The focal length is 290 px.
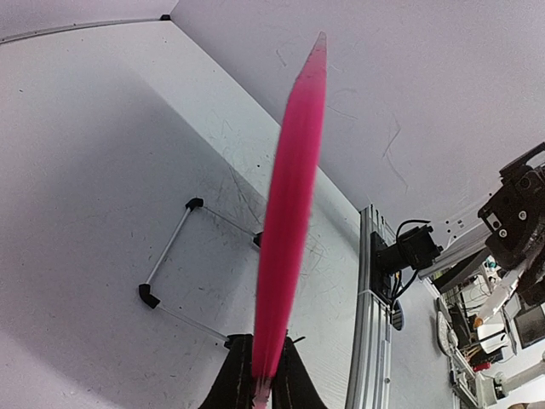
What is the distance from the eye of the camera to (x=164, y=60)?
0.487 metres

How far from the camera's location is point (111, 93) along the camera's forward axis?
1.159 feet

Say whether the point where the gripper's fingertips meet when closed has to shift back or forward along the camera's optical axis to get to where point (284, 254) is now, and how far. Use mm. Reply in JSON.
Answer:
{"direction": "back", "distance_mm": 50}

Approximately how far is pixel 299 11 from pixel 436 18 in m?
0.313

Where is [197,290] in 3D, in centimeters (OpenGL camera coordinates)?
(-7.3, -9.8, -29.7)

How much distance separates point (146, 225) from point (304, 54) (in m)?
0.528

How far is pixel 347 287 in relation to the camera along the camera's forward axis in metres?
0.511

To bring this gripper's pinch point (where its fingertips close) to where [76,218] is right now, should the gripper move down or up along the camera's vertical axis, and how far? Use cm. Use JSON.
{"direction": "up", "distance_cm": 3.3}

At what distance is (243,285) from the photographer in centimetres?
34.6

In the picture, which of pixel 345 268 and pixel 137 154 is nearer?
pixel 137 154

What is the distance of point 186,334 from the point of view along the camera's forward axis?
25.9 cm

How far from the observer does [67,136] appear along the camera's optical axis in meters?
0.272

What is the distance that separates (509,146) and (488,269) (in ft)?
8.450

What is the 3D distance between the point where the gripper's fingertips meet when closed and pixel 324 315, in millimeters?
365

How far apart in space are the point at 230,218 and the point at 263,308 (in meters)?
0.348

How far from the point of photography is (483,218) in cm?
19.8

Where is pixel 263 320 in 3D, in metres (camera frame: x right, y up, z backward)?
(0.000, -0.023, -0.052)

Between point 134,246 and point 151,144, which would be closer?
point 134,246

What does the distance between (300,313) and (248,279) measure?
9.9cm

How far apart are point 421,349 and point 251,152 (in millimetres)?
628

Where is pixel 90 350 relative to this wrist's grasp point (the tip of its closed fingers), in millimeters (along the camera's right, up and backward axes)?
(-145, -73, -94)

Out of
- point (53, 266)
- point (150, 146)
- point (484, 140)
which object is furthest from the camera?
point (484, 140)

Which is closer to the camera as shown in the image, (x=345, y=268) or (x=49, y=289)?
(x=49, y=289)

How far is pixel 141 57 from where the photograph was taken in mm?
444

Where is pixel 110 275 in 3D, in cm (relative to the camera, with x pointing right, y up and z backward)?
(-14.4, -7.1, -23.8)

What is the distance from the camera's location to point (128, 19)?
50.3 centimetres

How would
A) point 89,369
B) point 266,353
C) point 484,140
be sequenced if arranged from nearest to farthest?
point 266,353, point 89,369, point 484,140
